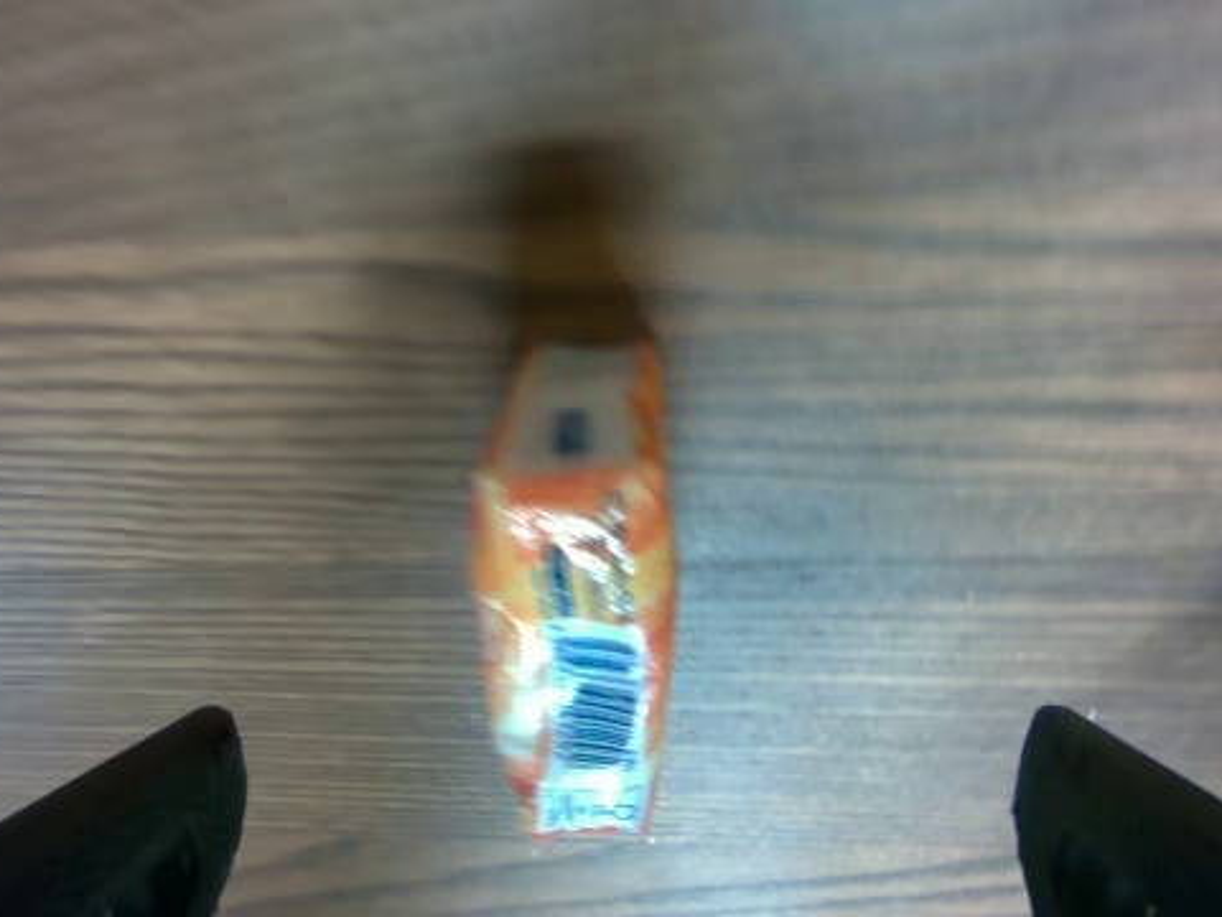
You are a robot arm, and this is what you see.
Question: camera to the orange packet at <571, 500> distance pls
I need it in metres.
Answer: 0.113

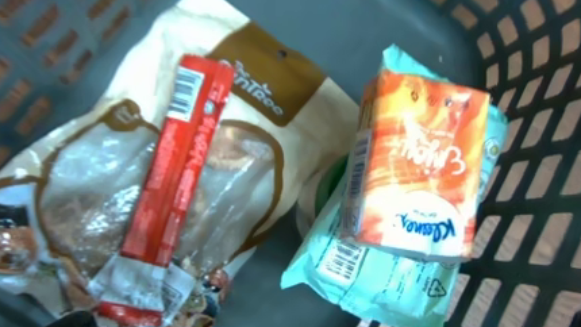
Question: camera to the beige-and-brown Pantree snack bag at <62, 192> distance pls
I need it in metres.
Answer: 0.246

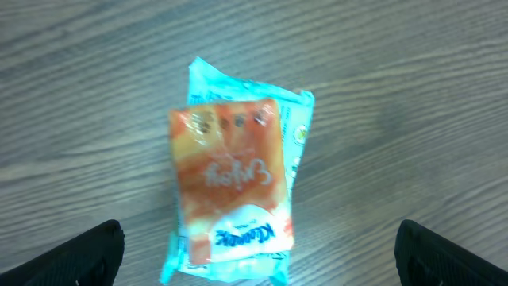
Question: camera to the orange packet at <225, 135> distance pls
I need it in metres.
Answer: 0.116

